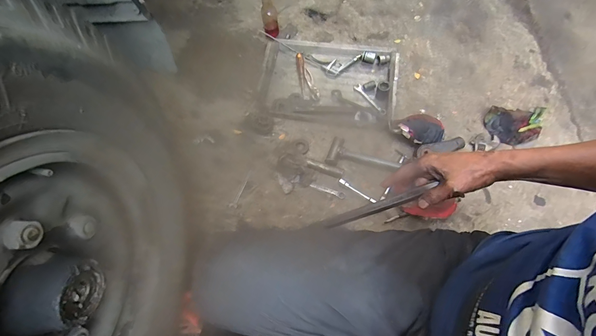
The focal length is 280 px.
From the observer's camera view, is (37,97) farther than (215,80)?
No

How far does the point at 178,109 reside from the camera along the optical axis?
974 millimetres

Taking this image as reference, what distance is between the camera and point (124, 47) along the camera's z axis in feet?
1.861

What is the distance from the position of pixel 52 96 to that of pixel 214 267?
272 millimetres

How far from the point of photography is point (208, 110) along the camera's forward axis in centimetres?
96.2

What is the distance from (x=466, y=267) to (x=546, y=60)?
3.176 ft

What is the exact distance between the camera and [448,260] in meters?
0.387

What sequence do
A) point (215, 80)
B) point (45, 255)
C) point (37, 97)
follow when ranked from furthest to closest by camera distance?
point (215, 80) → point (45, 255) → point (37, 97)

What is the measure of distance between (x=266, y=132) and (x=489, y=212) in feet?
2.252

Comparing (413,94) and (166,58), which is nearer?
(166,58)

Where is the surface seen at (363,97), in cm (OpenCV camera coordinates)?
(21.2, -22.8, 91.6)

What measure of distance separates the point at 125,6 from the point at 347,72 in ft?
2.201

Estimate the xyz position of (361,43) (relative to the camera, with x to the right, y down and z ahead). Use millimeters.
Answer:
(227, -443, 1008)

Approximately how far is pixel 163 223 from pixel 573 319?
0.617 m

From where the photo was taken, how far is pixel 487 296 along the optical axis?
0.289m

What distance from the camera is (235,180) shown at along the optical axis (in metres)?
0.865

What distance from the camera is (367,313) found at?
367 millimetres

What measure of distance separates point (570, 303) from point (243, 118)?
2.826 feet

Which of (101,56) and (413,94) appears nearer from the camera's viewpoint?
(101,56)

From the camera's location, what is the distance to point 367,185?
0.843 m

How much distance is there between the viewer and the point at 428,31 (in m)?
1.015

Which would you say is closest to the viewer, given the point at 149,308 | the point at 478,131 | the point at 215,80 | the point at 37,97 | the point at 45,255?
the point at 37,97

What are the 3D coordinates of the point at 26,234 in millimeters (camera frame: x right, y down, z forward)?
(-316, 78, 329)
